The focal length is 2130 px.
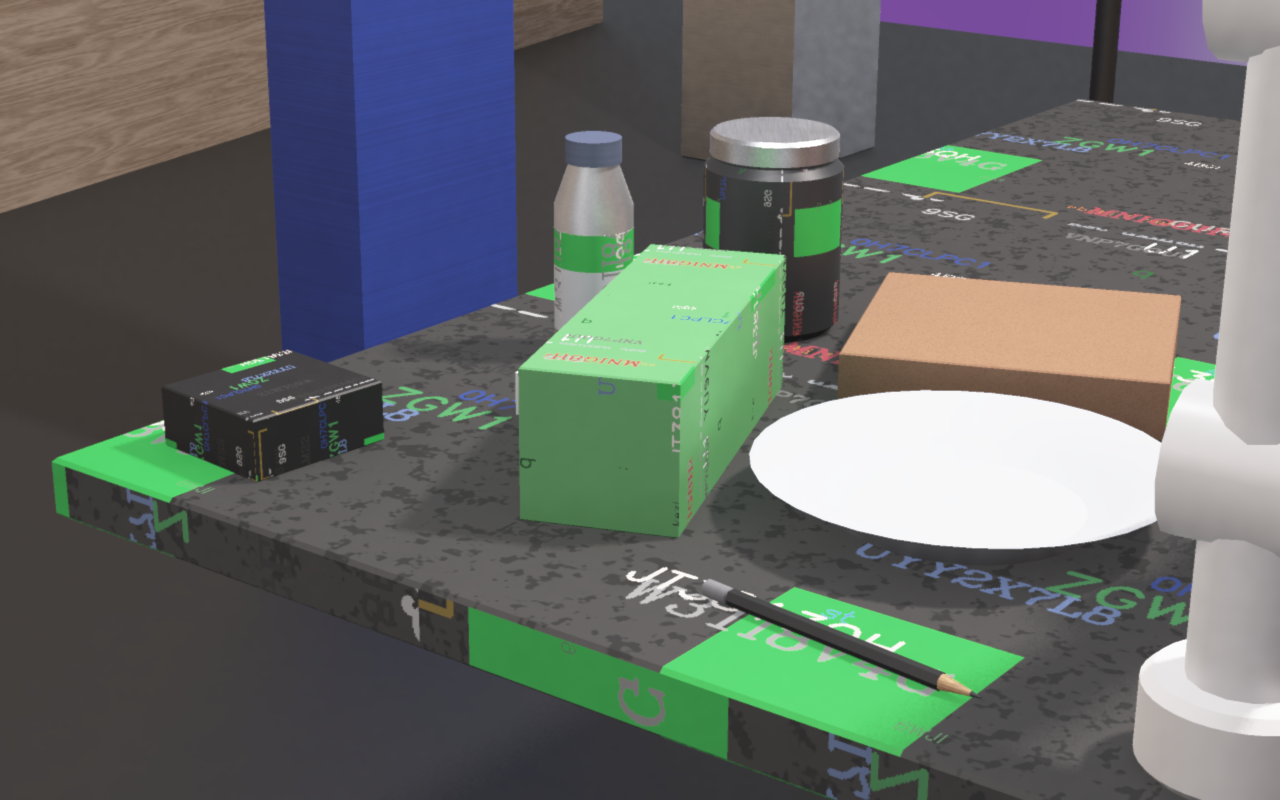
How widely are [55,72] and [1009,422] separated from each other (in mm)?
3349

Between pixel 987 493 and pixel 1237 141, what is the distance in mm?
811

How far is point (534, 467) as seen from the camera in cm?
92.9

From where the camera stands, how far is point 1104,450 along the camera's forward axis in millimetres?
980

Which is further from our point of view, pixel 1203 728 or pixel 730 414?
pixel 730 414

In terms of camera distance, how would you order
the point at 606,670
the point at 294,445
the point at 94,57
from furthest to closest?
1. the point at 94,57
2. the point at 294,445
3. the point at 606,670

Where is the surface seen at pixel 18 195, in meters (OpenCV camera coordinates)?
(-1.168, -0.384, 4.003)

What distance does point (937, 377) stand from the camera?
105.7cm

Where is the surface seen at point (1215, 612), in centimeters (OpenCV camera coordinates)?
(19.0, 7.0, 70.3)

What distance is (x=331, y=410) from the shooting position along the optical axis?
100.3 cm

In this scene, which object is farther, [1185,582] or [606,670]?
[1185,582]

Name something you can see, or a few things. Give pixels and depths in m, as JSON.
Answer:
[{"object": "box", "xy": [651, 390], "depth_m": 0.902}, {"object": "pencil", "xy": [834, 638], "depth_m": 0.817}]

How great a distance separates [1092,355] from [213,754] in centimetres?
122.2

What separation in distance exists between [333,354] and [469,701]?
1.753ft

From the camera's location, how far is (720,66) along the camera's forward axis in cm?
431.1

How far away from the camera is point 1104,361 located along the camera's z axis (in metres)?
1.056

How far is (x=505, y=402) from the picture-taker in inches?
42.72

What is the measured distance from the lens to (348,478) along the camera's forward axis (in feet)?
3.233
